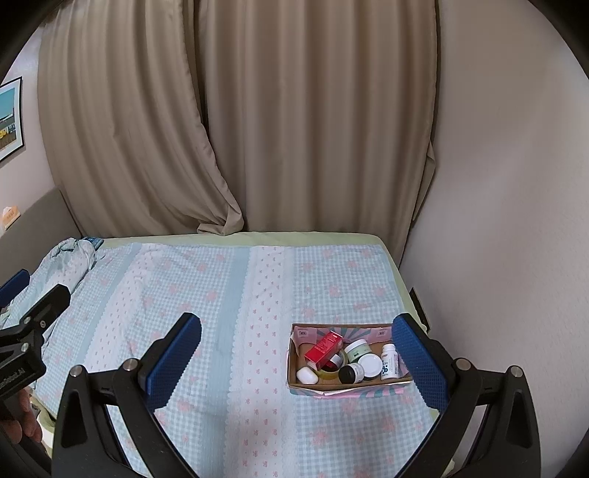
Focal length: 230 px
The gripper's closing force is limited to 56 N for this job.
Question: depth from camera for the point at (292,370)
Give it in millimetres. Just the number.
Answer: 486

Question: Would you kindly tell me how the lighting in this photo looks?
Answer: Soft and fairly even

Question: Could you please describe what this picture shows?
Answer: A bed with a pale blue and white striped cover stands in front of closed grey-beige curtains, with an open box of small containers and a red packet on it, and black gripper fingers with blue pads in the foreground.

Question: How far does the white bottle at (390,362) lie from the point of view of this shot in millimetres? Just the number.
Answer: 494

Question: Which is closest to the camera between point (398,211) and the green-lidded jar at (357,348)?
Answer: green-lidded jar at (357,348)

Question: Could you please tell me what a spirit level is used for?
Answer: A spirit level is used to check whether a surface is perfectly horizontal or vertical.

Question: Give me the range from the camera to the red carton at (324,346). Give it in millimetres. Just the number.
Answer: 513

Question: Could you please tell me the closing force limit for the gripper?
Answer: The gripper's closing force is limited to 56 N.

